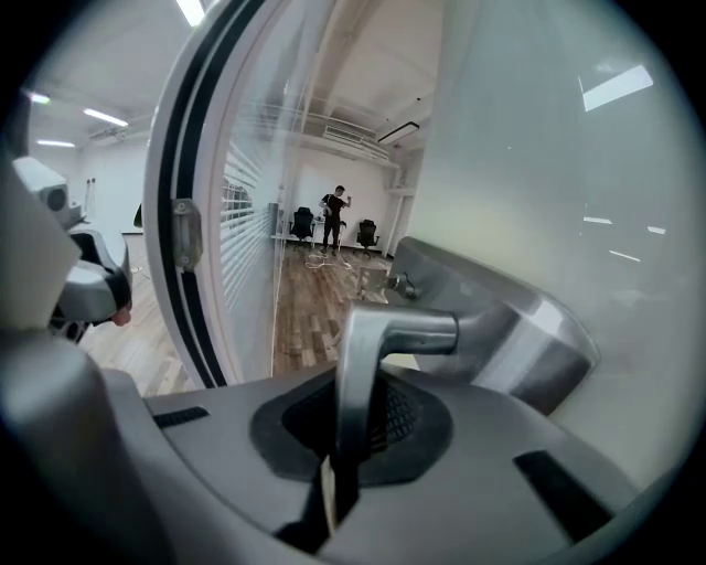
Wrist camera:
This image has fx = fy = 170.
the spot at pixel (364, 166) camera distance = 454.9 centimeters
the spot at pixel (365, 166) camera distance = 455.8 centimeters
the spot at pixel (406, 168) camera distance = 440.7 centimeters
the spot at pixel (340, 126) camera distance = 343.2 centimeters
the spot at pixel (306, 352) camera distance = 127.3 centimeters
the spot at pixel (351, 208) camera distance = 490.9 centimeters
